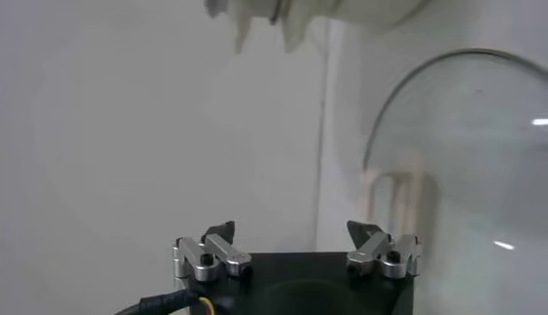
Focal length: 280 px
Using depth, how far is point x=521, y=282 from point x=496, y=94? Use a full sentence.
Between point x=521, y=282 and point x=496, y=94, the distance is 13.0 cm.
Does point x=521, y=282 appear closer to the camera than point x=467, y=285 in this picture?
Yes
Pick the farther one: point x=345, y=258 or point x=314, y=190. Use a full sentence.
Given point x=345, y=258 and point x=314, y=190, the farther one from the lens is point x=314, y=190.
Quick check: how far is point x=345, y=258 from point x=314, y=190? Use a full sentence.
Measured in 3D, the distance from point x=345, y=258 to point x=314, y=190 is 48.1 cm.
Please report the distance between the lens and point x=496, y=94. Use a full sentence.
From the look of it, point x=496, y=94 is 20.5 cm from the camera.
